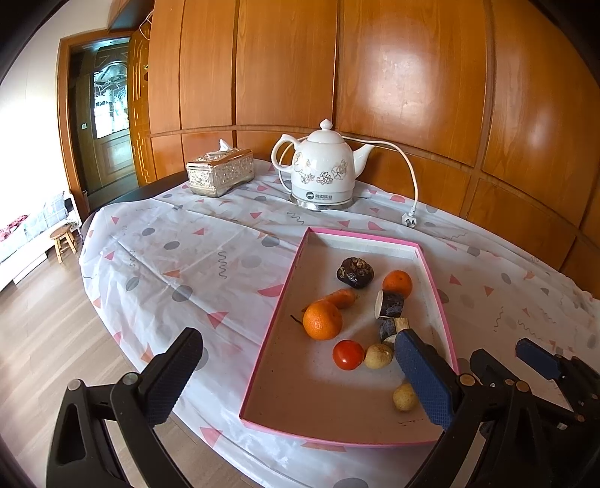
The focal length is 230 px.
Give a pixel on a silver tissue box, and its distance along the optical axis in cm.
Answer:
[221,176], 54.7 cm

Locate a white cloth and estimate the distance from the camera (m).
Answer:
(195, 262), 0.337 m

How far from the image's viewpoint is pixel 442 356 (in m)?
0.20

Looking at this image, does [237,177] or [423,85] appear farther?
[237,177]

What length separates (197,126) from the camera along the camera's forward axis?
2.582ft

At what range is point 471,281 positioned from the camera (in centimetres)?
32.2

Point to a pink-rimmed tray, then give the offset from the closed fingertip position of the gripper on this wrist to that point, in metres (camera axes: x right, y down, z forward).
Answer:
(354,400), offset (0.051, 0.091, 0.046)

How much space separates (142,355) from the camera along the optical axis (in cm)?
22.3

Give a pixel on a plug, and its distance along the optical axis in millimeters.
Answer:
(408,221), 438 millimeters

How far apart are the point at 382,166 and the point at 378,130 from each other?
95mm

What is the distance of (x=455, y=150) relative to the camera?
400 millimetres

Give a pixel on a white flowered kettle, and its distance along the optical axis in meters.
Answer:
[322,169], 0.446 meters

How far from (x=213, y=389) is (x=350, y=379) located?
5.19 inches

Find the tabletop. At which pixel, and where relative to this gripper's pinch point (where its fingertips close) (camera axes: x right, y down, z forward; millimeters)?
[157, 202], offset (-391, -198, 412)

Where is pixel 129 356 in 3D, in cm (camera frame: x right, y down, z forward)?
(-22.1, 12.5, 22.4)

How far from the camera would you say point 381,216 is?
483 millimetres

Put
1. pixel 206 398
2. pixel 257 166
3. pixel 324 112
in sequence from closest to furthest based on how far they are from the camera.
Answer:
pixel 206 398 → pixel 324 112 → pixel 257 166

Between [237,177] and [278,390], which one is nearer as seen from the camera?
[278,390]

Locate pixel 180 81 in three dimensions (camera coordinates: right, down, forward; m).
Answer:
(-0.531, -0.810, 0.696)

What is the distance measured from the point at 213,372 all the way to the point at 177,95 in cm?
114.0

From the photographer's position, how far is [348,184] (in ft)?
1.58

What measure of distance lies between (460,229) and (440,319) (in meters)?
0.34

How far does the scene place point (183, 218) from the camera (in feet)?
1.52
